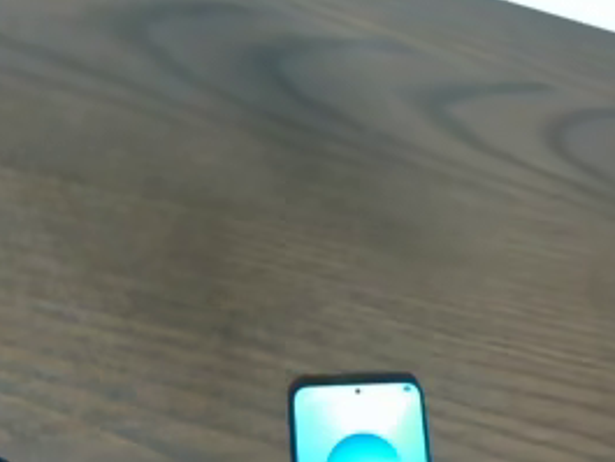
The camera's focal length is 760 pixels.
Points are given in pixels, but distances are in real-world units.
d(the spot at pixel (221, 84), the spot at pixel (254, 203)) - 8.0 centimeters.
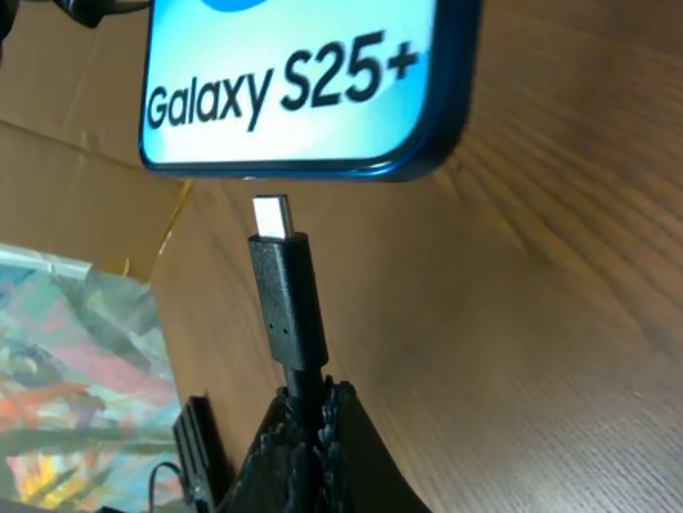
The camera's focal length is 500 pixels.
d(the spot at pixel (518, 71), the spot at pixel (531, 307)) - 18.0 centimeters.
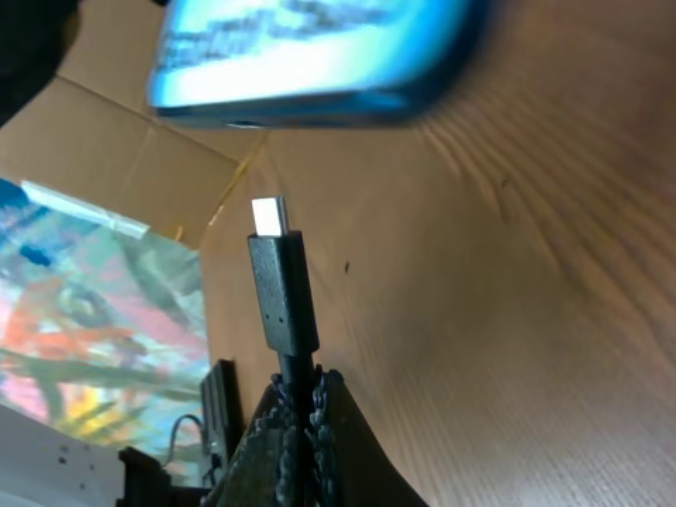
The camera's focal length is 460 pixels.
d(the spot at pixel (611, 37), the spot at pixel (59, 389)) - 125.8 centimeters.
